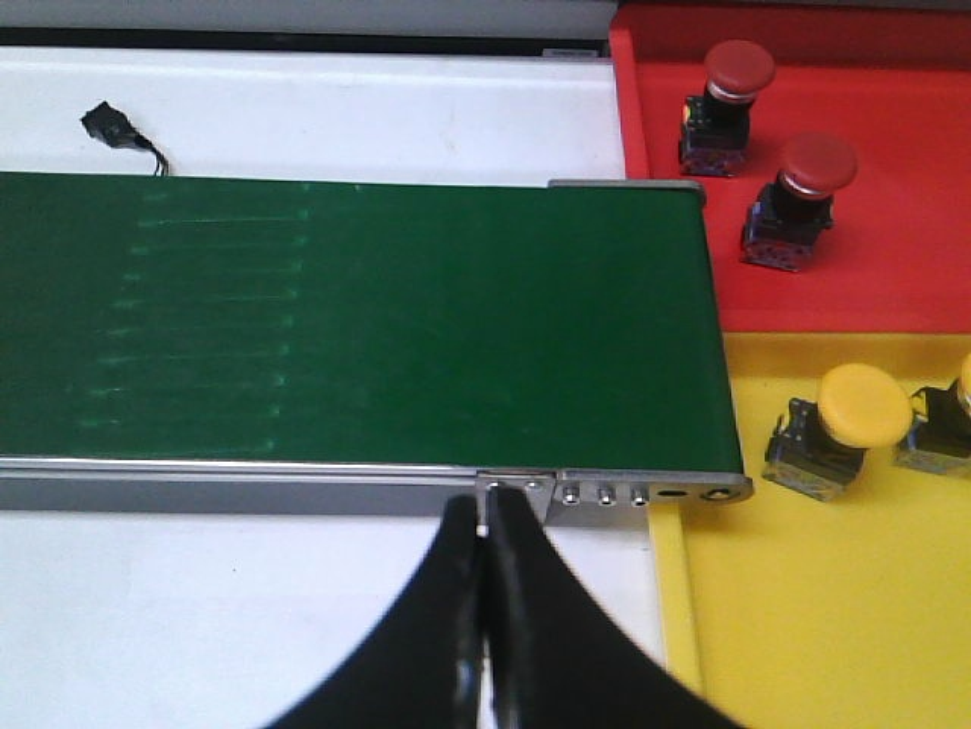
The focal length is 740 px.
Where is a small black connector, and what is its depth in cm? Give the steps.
Position in the image: (106, 122)
Opposite edges: (89, 112), (169, 166)
Size in the image = sqrt((169 - 89)**2 + (166 - 112)**2) = 97 px
Actual size ~ 6.2 cm
Distance from the camera = focal length * actual size / size in the image = 740 * 6.2 / 97 = 47.3 cm
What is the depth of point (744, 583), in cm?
34.2
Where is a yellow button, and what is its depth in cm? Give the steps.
Position in the image: (865, 409)
Opposite edges: (818, 405), (909, 405)
Size in the image = 909 - 818 = 91 px
Actual size ~ 3.6 cm
Distance from the camera = focal length * actual size / size in the image = 740 * 3.6 / 91 = 29.3 cm
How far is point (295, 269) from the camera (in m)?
0.346
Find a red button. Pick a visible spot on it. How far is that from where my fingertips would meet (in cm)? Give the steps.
Where the fingertips would meet: pixel (494, 550), depth ~ 11.7 cm
Red button: pixel (739, 67), depth ~ 40.1 cm
Forward = object depth - fingertip depth = 40.1 - 11.7 = 28.4 cm
Right of the fingertips ~ 13.3 cm
Down from the fingertips ~ -18.2 cm
Straight-line distance = sqrt(forward**2 + right**2 + down**2) = sqrt(28.4**2 + 13.3**2 + (-18.2)**2) = 36.3 cm
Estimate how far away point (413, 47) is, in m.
0.519
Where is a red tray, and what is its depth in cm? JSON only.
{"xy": [877, 79], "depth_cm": 50.4}
